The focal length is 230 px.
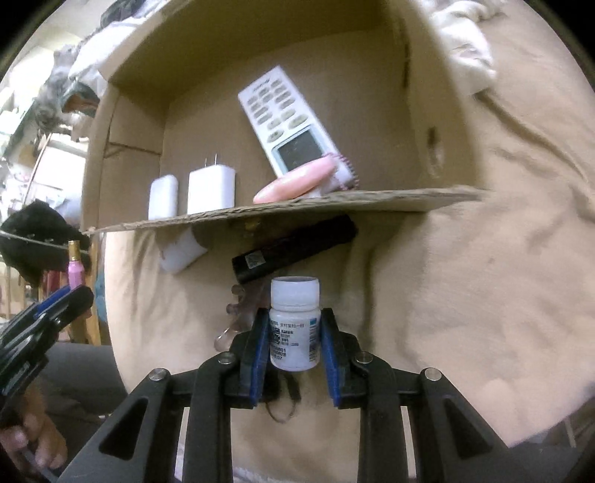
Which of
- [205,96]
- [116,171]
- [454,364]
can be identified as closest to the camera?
[454,364]

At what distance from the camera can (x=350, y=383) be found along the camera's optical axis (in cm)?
6.4

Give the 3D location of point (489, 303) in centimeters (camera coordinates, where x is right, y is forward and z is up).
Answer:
(11.3, 9.6, -2.7)

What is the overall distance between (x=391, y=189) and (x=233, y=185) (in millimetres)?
112

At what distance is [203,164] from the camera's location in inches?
7.55

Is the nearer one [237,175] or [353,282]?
[353,282]

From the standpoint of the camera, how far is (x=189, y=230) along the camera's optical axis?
0.167m

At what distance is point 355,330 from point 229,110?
0.214 metres

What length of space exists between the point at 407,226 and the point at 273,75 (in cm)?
15.0

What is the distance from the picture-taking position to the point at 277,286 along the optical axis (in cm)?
10.5

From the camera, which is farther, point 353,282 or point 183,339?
point 183,339

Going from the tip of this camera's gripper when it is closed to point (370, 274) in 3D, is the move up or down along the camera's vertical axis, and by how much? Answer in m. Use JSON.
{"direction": "up", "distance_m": 0.027}

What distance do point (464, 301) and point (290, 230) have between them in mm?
119

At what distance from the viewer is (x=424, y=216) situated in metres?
0.119

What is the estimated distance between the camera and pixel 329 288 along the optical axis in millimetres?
137

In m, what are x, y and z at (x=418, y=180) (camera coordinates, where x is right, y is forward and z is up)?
(0.075, 0.120, 0.048)

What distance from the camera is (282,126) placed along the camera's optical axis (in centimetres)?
13.8

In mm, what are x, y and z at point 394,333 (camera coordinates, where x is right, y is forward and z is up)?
(57, 118, -43)

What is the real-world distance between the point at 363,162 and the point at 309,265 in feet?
0.245

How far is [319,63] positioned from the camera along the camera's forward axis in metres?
0.138

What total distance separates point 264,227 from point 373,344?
105mm

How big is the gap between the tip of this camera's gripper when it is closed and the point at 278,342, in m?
0.032

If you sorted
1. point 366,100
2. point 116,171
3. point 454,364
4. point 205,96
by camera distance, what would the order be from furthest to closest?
point 205,96 > point 116,171 > point 366,100 > point 454,364

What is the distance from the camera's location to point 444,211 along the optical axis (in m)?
0.115

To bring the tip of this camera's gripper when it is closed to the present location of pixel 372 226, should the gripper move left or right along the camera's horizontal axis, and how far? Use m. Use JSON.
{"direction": "right", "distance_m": 0.045}

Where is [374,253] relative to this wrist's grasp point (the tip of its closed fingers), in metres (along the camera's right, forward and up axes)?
(0.045, 0.000, 0.039)

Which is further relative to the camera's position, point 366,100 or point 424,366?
point 366,100
